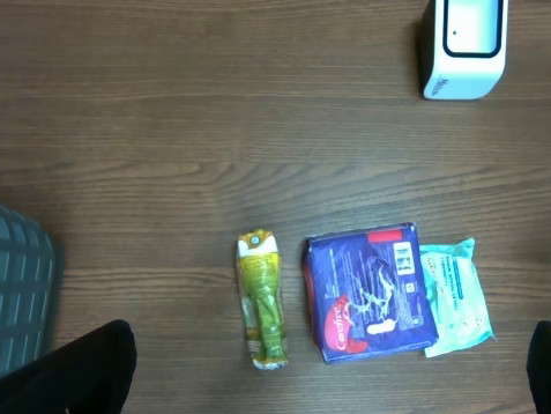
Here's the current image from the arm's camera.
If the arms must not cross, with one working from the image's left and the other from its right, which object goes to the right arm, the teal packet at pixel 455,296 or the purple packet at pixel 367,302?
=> the teal packet
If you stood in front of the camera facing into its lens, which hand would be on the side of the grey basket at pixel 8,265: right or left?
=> right
